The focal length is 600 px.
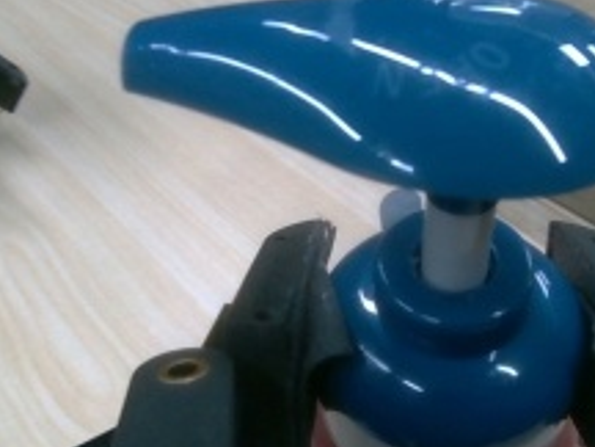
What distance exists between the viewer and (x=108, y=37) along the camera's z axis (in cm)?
42.3

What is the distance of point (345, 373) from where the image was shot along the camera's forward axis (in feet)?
0.22

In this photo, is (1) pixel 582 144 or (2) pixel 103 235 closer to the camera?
(1) pixel 582 144

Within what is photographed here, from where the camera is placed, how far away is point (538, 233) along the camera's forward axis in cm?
25.7

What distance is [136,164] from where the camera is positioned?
0.32 m

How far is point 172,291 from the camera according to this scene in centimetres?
25.9

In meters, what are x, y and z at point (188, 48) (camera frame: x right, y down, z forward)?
(-0.008, -0.013, 0.047)

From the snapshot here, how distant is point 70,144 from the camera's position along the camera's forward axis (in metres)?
0.34

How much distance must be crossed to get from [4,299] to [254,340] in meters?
0.23

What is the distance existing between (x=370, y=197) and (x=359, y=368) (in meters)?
0.23

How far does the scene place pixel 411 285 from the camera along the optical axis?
0.197 feet

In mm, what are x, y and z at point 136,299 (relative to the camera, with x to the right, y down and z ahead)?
(-65, 31, 258)

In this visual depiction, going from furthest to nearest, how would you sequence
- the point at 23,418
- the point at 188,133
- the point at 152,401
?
the point at 188,133 > the point at 23,418 > the point at 152,401

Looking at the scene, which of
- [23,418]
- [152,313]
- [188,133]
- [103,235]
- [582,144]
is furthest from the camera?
[188,133]

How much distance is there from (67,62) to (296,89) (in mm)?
397

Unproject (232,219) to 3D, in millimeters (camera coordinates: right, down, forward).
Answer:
(-29, -2, 286)

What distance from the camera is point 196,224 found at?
28.6 centimetres

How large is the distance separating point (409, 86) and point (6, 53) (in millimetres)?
434

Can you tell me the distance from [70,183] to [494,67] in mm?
303

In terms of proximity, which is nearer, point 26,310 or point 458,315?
point 458,315

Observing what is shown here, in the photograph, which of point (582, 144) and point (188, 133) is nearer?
point (582, 144)

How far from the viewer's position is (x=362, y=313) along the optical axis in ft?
0.22
